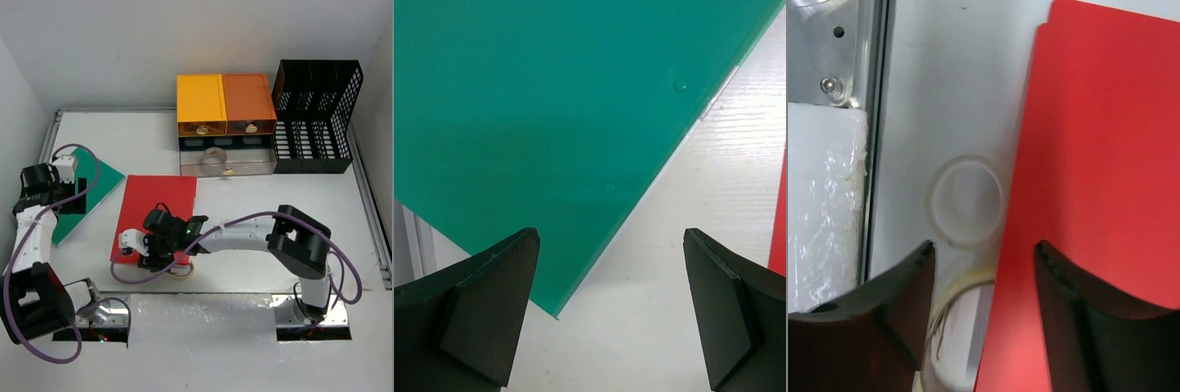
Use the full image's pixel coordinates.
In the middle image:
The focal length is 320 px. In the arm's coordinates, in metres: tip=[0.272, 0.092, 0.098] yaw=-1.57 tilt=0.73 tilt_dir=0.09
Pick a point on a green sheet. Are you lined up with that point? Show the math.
Green sheet: at (539, 114)
Spot straight below the gripper: (624, 205)
Error right in the picture ~ -0.062 m
Error up in the picture ~ 0.065 m
Picture right, in the arm's axes = (cos(yaw), sin(yaw)) = (cos(-1.57), sin(-1.57)) = (0.001, -1.000)
Picture up, in the arm's axes = (-sin(yaw), cos(yaw)) = (1.000, 0.001)
Move = error right * picture right + error up * picture up = -0.062 * (0.001, -1.000) + 0.065 * (1.000, 0.001) = (0.065, 0.062) m
New position = tip + move = (0.272, 0.092) + (0.065, 0.062) = (0.337, 0.154) m
Length of the move = sqrt(0.065**2 + 0.062**2) = 0.090 m
Lined up (within 0.02 m)? 0.090 >= 0.02, so no
